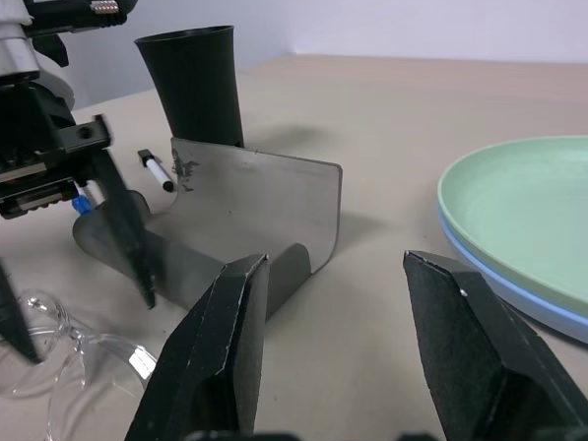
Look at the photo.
- Depth of the grey case at (252, 201) from the viewer?
- 9.8 inches
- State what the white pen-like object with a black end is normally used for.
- Writing or drawing.
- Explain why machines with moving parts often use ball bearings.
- Ball bearings reduce friction so that parts can turn smoothly.
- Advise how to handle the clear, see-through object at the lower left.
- Grip it gently to avoid scratches.
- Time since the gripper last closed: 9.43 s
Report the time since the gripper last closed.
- 9.43 s
- Which sits in front relative to the camera, the light blue plate at (532, 306) or the black-capped marker at (157, 172)?
- The light blue plate
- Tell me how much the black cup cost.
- Can't tell from the photo.
